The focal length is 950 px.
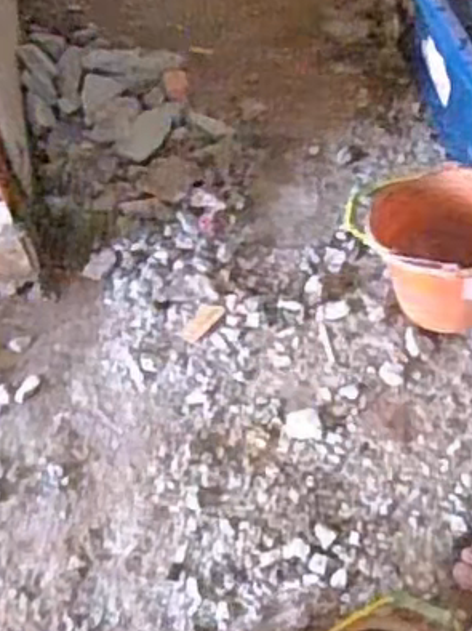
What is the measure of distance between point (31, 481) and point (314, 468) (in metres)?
0.464

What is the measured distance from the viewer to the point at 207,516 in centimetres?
156.9

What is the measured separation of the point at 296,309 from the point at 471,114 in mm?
491

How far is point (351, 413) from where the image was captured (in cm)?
166.5

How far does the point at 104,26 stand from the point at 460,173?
92.8 centimetres

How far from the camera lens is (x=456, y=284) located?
158.7 centimetres

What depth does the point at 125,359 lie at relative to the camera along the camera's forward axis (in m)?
1.773

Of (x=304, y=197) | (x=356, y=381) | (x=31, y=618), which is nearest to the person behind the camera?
(x=31, y=618)

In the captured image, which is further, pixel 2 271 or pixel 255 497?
pixel 2 271

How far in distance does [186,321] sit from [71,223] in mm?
315

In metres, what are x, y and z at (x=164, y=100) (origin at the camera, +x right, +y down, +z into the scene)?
(-0.159, -0.473, 2.064)

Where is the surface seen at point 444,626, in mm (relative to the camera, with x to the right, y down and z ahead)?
(273, 403, 1278)

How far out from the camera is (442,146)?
6.336 ft

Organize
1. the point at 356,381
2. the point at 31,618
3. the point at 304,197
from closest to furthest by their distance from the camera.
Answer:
the point at 31,618 → the point at 356,381 → the point at 304,197

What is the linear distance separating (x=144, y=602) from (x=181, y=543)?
0.104m

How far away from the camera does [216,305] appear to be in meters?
1.831

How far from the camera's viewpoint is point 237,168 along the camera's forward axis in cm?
196.7

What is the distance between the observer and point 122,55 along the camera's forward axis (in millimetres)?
2097

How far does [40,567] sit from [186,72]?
110.4 centimetres

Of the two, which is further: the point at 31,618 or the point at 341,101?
the point at 341,101

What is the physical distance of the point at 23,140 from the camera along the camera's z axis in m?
1.919

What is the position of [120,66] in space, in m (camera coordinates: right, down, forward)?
(-0.258, -0.553, 2.086)

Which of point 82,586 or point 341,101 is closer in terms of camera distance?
point 82,586
